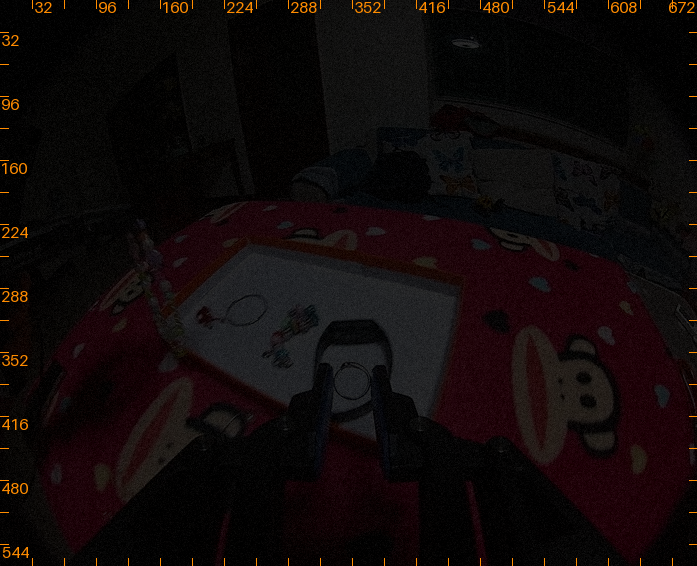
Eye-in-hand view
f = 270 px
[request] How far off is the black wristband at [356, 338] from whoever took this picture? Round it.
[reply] 24 centimeters
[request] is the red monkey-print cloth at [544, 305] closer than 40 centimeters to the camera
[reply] Yes
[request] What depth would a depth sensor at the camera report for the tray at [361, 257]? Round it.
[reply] 31 centimeters
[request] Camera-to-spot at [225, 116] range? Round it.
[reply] 192 centimeters
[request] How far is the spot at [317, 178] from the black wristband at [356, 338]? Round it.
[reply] 121 centimeters
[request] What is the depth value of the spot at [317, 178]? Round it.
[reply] 125 centimeters
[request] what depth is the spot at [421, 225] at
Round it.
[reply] 42 centimeters
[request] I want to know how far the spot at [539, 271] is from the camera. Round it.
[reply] 30 centimeters
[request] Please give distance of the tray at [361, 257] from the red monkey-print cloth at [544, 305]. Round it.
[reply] 23 centimeters
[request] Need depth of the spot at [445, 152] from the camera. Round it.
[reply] 139 centimeters
